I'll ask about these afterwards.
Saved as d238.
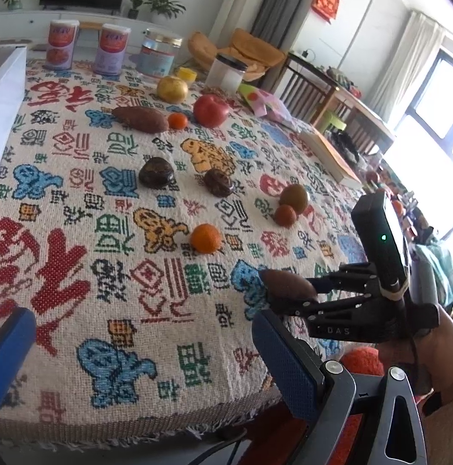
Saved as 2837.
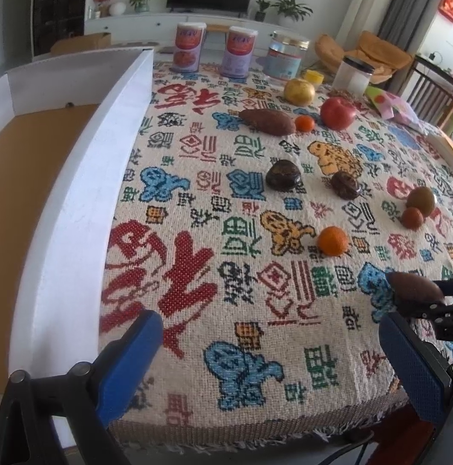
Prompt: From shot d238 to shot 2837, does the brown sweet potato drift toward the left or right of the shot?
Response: right

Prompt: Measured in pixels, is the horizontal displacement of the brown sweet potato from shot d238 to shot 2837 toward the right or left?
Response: right

